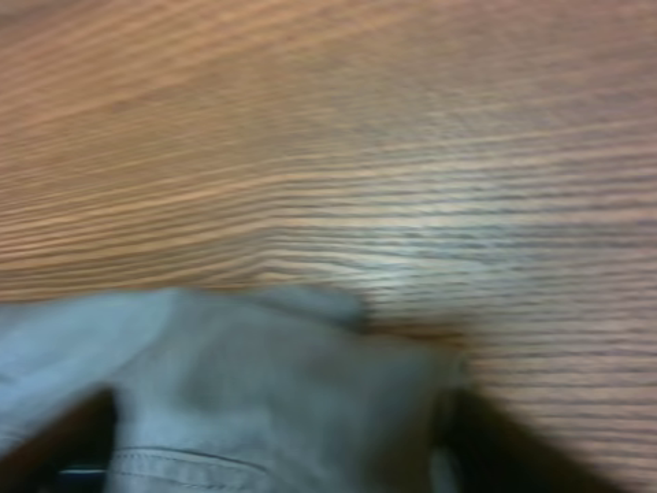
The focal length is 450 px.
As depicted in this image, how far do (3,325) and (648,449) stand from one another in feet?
0.931

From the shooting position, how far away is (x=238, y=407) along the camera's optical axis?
0.568 ft

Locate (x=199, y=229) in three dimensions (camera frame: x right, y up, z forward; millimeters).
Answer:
(-60, 8, 202)

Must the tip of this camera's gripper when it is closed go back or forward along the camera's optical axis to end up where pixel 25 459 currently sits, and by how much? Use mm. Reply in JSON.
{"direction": "back", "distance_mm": 37}

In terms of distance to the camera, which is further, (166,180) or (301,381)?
(166,180)

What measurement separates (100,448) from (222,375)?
0.105 m

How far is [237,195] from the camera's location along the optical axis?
0.201 m

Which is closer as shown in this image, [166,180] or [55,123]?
[166,180]

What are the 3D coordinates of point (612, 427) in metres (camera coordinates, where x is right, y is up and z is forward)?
(0.094, -0.060, 0.157)

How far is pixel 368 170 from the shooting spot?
0.189m

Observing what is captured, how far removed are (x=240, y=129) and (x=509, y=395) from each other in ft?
0.514

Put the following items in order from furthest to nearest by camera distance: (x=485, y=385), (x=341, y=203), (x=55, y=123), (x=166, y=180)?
(x=55, y=123)
(x=166, y=180)
(x=341, y=203)
(x=485, y=385)

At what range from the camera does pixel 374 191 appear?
0.187 meters

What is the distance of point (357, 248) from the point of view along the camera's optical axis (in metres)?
0.185

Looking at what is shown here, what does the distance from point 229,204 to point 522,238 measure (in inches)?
4.79

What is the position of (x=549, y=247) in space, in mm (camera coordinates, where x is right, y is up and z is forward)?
(80, 0, 170)

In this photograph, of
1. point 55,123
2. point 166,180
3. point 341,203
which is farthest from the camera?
point 55,123

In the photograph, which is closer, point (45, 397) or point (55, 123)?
point (45, 397)

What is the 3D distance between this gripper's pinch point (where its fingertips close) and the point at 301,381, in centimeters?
7.7

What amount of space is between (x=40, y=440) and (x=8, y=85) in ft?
0.877

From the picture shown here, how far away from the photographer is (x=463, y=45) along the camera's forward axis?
189 mm

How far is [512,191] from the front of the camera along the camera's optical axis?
0.176m

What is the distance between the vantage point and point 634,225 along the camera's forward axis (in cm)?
16.5

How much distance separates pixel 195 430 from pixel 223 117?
0.463 feet

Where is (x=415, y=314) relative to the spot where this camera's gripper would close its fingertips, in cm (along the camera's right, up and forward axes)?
(4.3, 0.8, 8.1)

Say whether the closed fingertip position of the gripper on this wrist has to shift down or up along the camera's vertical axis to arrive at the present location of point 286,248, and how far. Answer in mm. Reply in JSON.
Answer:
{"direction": "up", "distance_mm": 33}

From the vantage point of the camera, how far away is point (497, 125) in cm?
18.1
